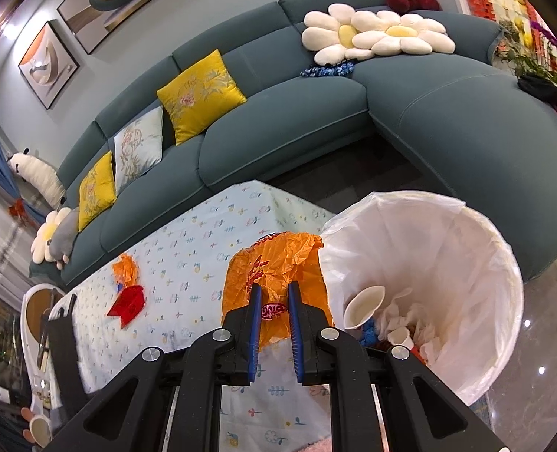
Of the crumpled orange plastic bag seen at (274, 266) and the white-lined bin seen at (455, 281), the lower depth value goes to the crumpled orange plastic bag.
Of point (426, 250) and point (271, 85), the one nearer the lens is point (426, 250).
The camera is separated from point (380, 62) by 70 centimetres.
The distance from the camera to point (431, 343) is 28 centimetres.
